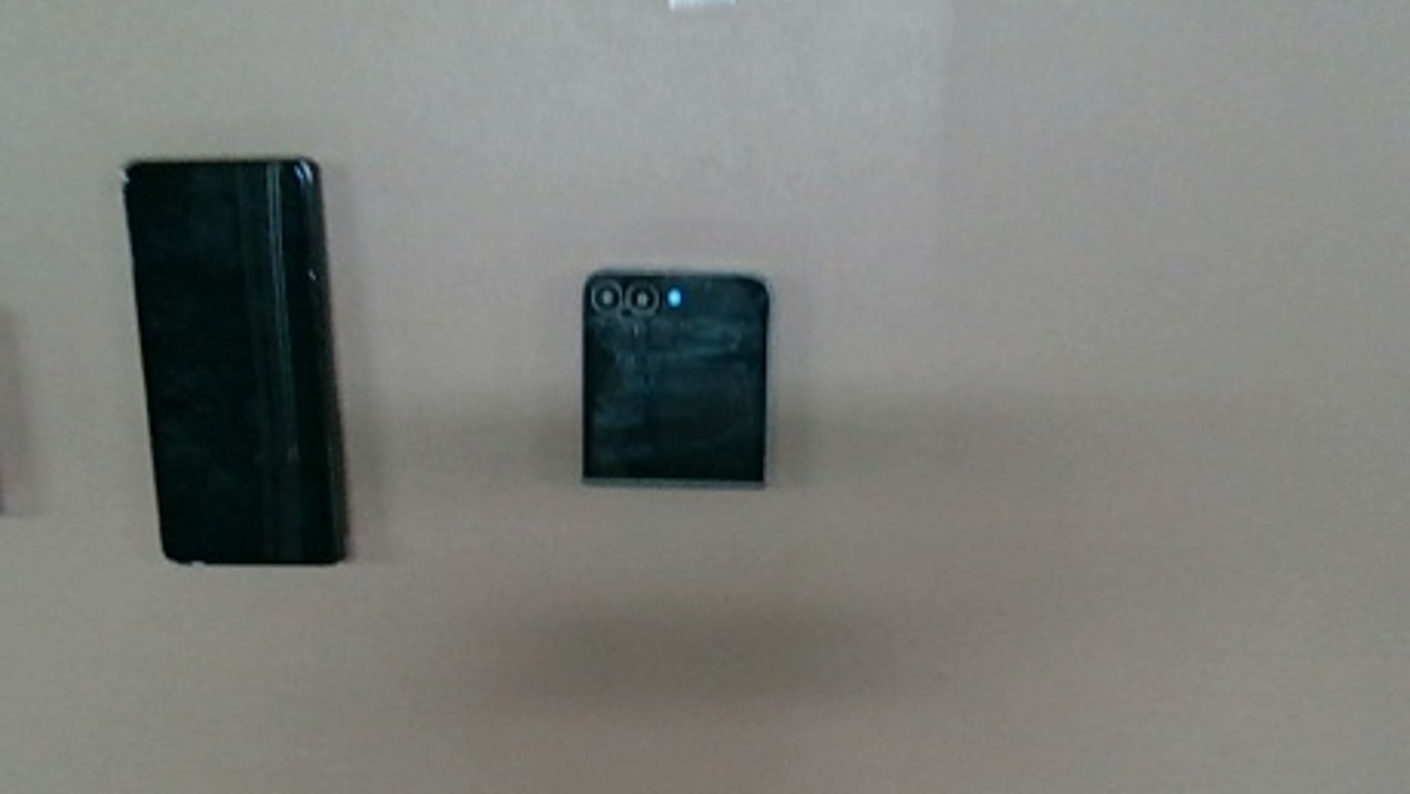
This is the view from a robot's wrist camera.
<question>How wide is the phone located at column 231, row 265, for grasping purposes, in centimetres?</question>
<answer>About 7.5 centimetres across.</answer>
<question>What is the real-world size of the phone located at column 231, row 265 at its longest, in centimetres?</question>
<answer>I make the phone located at column 231, row 265 about 15.4 centimetres.</answer>
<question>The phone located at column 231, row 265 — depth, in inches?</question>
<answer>Roughly 17.5 inches from the viewpoint.</answer>
